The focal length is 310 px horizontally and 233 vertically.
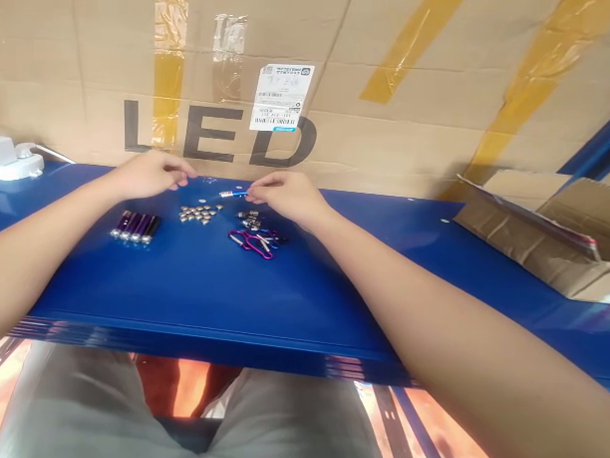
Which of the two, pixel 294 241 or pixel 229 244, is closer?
pixel 229 244

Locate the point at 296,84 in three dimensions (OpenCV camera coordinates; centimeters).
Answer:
(-0.7, -28.5, 46.7)

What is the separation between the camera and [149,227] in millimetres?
347

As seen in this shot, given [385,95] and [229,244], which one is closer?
[229,244]

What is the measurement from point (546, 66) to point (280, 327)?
56.7 centimetres

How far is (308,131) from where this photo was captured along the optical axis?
0.536 m

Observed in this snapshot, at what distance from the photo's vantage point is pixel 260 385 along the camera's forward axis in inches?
21.28

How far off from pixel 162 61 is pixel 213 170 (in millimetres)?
252

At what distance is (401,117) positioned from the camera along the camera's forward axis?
21.94 inches

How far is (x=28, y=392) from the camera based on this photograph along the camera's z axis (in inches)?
14.46

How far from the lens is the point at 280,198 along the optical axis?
39.6 centimetres

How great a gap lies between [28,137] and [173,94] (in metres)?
0.294

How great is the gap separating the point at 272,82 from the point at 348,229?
12.39 inches

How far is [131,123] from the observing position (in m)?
0.459

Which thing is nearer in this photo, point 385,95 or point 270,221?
point 270,221

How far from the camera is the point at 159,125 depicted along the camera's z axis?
1.545 ft

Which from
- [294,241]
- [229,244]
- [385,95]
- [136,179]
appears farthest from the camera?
[385,95]

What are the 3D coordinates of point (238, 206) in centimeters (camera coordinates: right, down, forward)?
(-9.4, -4.3, 46.8)

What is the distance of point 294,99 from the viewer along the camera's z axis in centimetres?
48.6

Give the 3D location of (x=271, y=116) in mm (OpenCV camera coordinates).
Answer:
(-48, -240, 500)

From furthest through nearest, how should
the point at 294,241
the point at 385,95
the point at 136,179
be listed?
the point at 385,95, the point at 294,241, the point at 136,179

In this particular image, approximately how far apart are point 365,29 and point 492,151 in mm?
341

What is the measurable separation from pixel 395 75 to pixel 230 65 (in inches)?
9.24
